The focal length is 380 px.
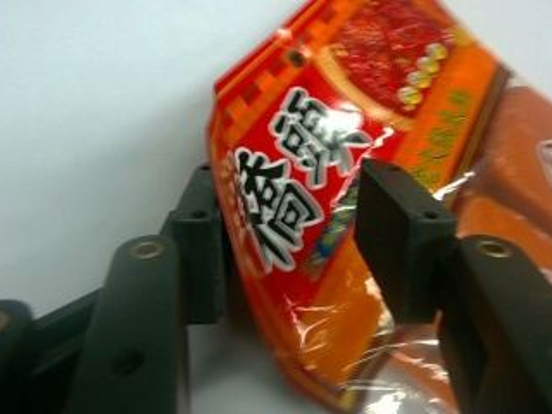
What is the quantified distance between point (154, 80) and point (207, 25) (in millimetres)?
35

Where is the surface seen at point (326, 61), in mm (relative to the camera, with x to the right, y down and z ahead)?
(20, -56, 145)

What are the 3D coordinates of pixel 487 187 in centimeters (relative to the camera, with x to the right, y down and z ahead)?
(7.7, -0.7, 13.6)

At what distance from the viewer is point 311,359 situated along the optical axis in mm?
98

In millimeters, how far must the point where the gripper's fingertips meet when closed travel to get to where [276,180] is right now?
10

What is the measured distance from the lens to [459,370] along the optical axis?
71mm

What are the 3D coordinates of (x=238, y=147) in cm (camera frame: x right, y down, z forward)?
(-1.2, -1.8, 11.6)

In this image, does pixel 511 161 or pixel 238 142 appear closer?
pixel 238 142

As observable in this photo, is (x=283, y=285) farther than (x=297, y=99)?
No

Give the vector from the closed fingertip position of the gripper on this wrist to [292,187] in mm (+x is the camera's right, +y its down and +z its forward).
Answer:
(1, -2, 10)

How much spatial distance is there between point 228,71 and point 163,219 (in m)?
0.061

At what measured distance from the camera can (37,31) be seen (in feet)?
0.395

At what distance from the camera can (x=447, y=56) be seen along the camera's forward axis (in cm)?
16.8

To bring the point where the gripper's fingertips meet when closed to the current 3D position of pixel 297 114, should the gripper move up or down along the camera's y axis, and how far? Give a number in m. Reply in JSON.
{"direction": "up", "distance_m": 0.028}

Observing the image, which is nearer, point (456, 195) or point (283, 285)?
point (283, 285)

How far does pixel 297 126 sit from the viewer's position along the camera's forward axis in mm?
128

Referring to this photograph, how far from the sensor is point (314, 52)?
5.71 inches

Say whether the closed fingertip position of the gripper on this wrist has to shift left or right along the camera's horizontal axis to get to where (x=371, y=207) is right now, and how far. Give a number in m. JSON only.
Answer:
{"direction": "right", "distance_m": 0.020}

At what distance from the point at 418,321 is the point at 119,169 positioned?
0.300ft

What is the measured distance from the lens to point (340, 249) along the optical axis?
114 mm

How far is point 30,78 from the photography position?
0.373 feet

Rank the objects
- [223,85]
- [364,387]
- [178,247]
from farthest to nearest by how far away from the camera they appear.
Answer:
[223,85], [364,387], [178,247]

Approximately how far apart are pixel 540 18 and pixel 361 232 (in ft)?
0.737

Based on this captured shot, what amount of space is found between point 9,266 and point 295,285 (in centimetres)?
7.5

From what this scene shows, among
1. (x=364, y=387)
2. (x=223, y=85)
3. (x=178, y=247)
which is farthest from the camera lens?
(x=223, y=85)

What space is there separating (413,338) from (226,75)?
10.5 cm

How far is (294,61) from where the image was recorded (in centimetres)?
14.0
